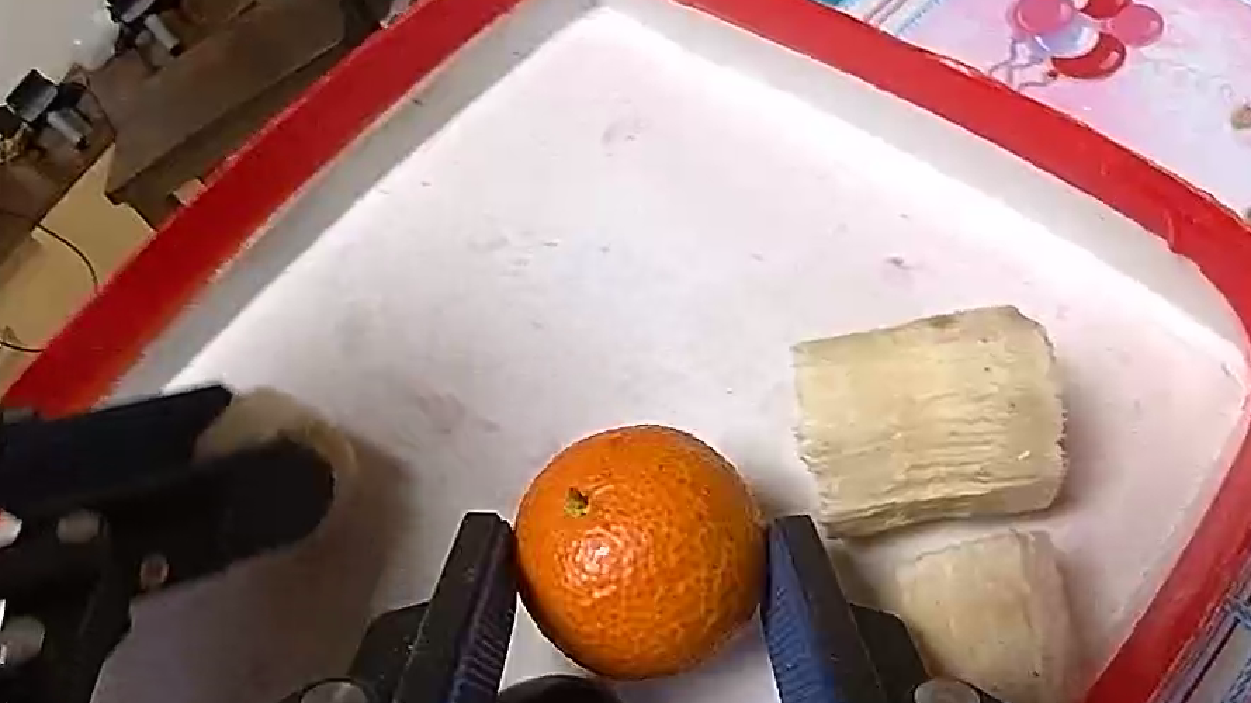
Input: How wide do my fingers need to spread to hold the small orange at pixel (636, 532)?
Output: Side to side, the width of the small orange at pixel (636, 532) is about 33 millimeters.
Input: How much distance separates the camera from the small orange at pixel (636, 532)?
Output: The small orange at pixel (636, 532) appears at a camera distance of 107 millimeters.
